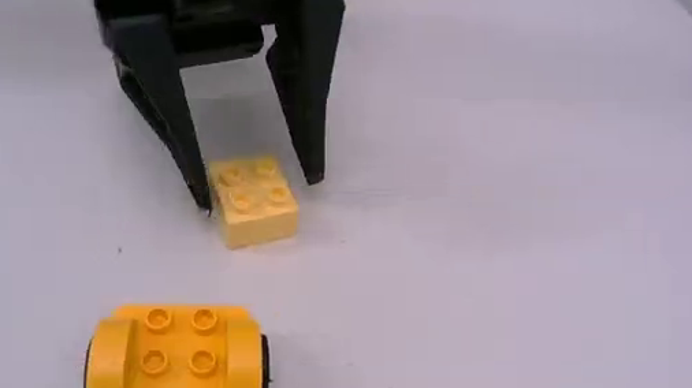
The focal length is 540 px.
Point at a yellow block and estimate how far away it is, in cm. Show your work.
Pixel: (259, 205)
Endpoints: (247, 161), (265, 241)
Size in the image = sqrt((265 - 247)**2 + (241 - 161)**2) = 82 px
Actual size ~ 3.7 cm
Distance = focal length * actual size / size in the image = 540 * 3.7 / 82 = 24.4 cm
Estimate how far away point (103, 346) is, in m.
0.171
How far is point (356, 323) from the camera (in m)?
0.225
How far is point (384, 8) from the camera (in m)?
0.382
